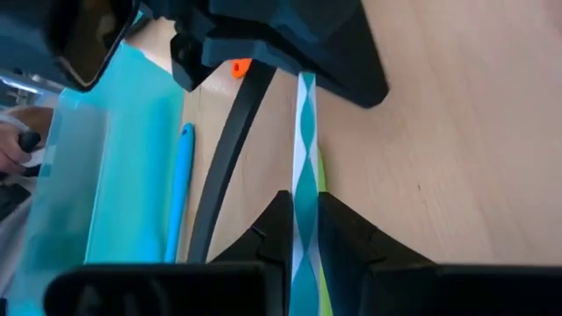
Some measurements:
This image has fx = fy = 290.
The direct distance between the point at 73,168 and the slim teal-and-white utensil at 306,158 works out to 37.7 cm.
Relative to the camera, the point at 343,151 sits at a depth of 17.2 cm.
The distance between the lens and the point at 443,27 is 15.1 cm.
The 3D distance between the point at 343,151 and the point at 263,217 comes to 10.3 cm.
From where the picture was taken, the point at 73,168 is about 36.4 cm away.
From where the picture was taken, the slim teal-and-white utensil at 306,158 is about 10.8 cm away.
